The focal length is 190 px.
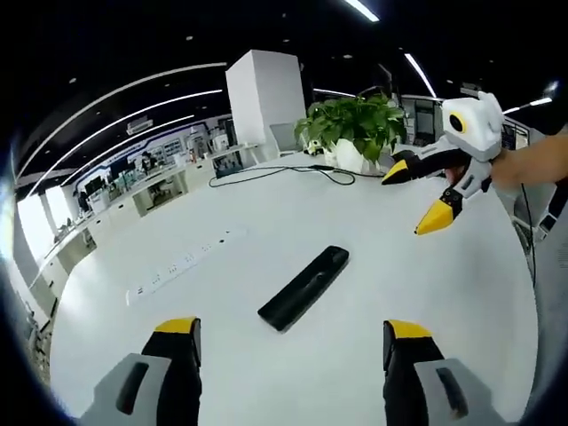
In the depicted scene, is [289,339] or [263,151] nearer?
[289,339]

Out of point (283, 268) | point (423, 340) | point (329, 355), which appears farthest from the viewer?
point (283, 268)

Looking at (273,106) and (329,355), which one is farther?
(273,106)

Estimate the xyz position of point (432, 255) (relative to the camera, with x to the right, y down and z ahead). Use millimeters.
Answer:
(224, 44, 243)

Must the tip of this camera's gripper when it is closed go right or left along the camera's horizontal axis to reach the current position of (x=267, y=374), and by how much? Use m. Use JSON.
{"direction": "left", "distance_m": 0.025}

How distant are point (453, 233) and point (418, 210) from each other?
109mm

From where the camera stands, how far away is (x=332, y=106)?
563 mm

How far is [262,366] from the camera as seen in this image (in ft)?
0.501

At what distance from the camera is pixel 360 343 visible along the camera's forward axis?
16.0 centimetres

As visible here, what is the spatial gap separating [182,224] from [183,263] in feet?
0.682

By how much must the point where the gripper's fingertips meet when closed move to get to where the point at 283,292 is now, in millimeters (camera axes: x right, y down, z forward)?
(-11, 31, 102)

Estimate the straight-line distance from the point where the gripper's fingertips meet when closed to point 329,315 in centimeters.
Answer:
10.0

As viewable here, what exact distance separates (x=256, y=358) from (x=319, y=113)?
726 millimetres

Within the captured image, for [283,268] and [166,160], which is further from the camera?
[166,160]

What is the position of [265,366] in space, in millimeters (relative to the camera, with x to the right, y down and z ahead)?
(-30, 142, 154)

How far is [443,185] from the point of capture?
463mm

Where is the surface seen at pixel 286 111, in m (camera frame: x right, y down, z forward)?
(-0.141, -1.939, 2.695)

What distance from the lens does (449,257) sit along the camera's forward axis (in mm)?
227

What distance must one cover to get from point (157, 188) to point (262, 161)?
2.213 m

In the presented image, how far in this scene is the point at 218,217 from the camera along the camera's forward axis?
47.6cm

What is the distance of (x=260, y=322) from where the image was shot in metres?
0.203

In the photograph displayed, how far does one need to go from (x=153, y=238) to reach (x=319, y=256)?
1.580 feet

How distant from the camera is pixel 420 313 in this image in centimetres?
16.9

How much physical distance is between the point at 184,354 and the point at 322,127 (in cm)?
60.0

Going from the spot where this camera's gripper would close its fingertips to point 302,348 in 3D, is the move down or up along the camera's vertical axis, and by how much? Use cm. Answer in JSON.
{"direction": "down", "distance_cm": 7.6}

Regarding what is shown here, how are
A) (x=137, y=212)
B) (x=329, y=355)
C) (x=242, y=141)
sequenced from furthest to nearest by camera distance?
(x=242, y=141)
(x=137, y=212)
(x=329, y=355)

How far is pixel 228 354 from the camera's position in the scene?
16.6 centimetres
